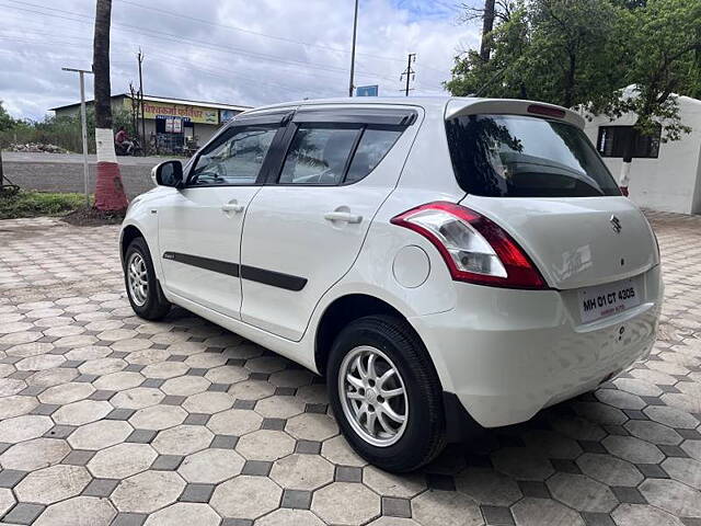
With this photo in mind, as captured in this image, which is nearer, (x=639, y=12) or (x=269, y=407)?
(x=269, y=407)

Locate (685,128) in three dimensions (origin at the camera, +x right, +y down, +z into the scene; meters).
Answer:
(8.23, -3.30, 13.54)

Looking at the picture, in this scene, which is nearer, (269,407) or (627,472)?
(627,472)

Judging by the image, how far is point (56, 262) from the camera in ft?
22.5

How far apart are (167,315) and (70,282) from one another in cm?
190

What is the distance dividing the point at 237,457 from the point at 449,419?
1.04 metres

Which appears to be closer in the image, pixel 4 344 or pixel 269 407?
pixel 269 407

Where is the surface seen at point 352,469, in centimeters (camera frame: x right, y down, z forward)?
(1, 94, 252)

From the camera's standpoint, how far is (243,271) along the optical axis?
3205 mm

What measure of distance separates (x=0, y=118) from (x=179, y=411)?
15.1 meters

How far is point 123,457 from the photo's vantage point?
2541mm

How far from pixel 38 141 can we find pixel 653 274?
41262mm

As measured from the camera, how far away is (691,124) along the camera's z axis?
14.7 metres

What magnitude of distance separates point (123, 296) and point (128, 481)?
10.8 ft

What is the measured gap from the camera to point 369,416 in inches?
99.3

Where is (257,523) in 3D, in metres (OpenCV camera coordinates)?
(-0.36, 1.01, 2.13)

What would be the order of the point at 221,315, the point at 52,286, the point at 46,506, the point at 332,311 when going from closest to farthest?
the point at 46,506, the point at 332,311, the point at 221,315, the point at 52,286

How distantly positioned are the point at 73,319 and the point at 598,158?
412 cm

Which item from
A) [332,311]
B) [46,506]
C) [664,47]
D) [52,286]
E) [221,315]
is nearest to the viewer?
[46,506]

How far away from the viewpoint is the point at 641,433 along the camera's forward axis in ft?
9.69

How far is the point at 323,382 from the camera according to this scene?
11.4 feet

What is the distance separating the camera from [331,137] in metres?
2.91

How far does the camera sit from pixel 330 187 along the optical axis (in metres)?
2.75
